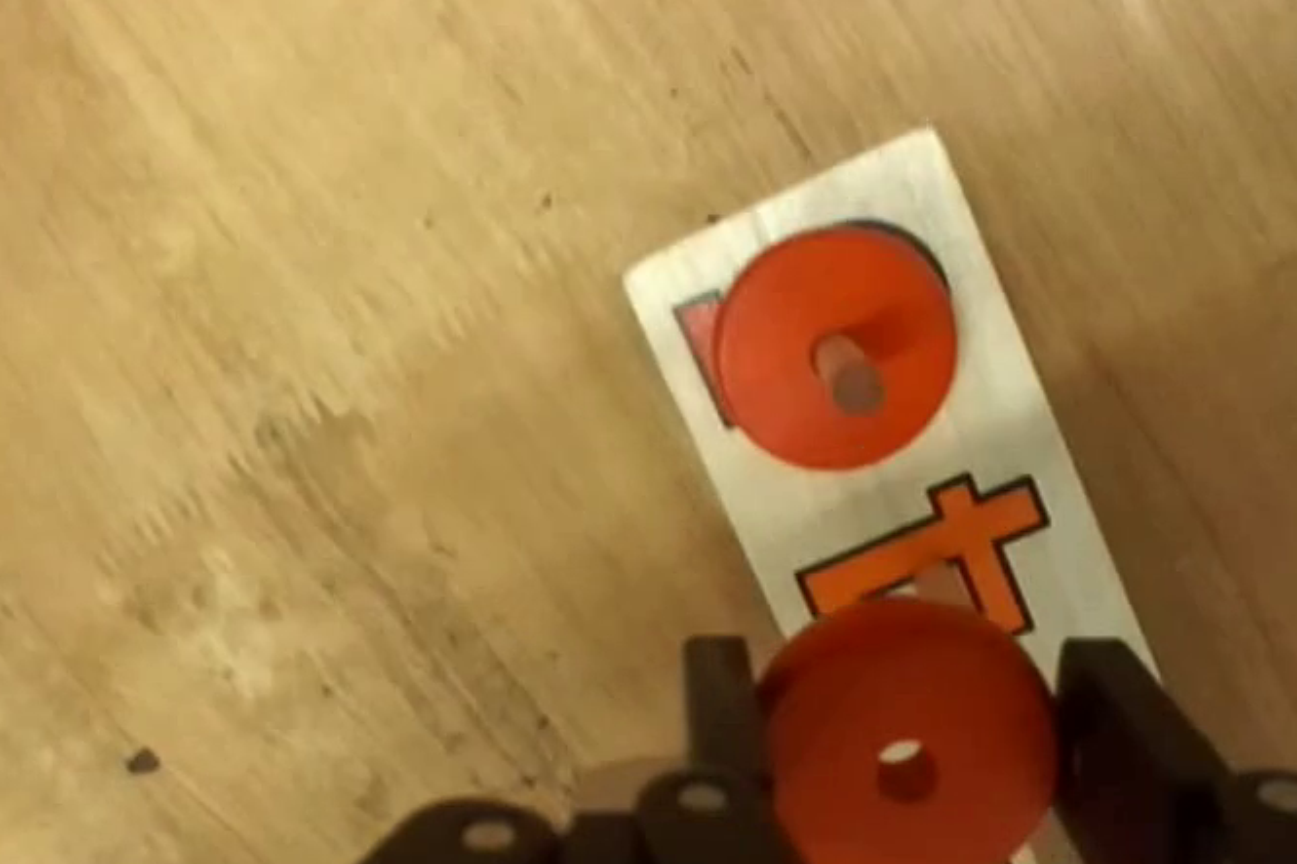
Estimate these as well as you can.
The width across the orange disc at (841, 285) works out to 3.9 cm.
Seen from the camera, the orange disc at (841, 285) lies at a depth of 22.8 cm.
